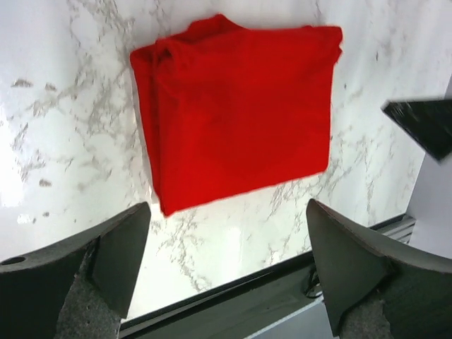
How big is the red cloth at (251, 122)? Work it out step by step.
Real size ≈ 20.9 cm
Endpoints: (220, 14), (269, 185)
Size in pixels = √((269 − 220)² + (185 − 14)²) = 178 px
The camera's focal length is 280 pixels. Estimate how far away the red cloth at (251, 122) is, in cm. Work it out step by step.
Distance from the camera = focal length × real size ÷ size in pixels = 280 × 20.9 ÷ 178 = 32.9 cm
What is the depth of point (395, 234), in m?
0.725
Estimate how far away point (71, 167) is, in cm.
27.0
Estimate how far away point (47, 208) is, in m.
0.271
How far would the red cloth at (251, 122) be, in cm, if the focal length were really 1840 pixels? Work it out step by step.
Distance from the camera = focal length × real size ÷ size in pixels = 1840 × 20.9 ÷ 178 = 216.0 cm
